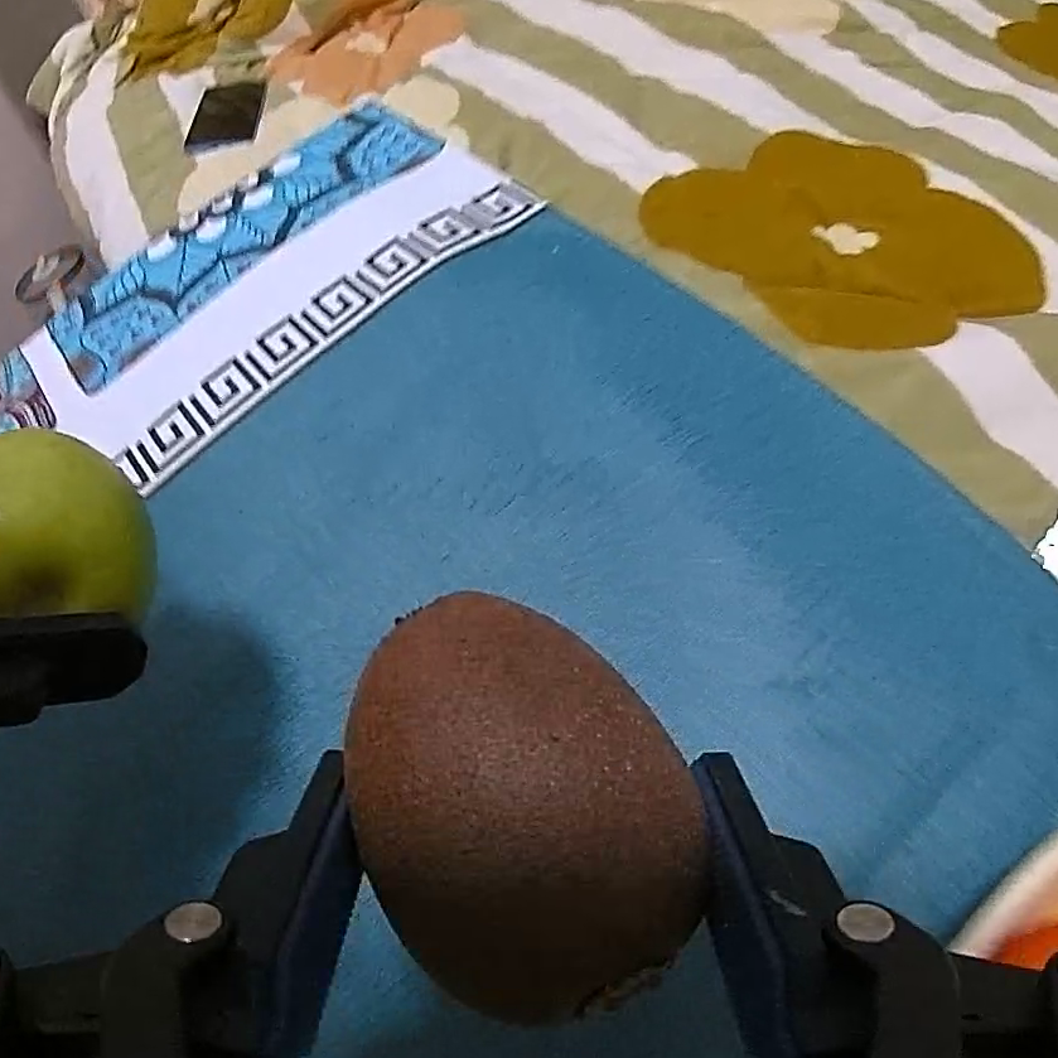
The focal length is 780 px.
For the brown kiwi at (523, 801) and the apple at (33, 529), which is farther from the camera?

The apple

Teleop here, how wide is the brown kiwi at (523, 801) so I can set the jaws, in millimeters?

45 mm

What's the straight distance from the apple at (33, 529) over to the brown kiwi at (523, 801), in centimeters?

10.3 cm

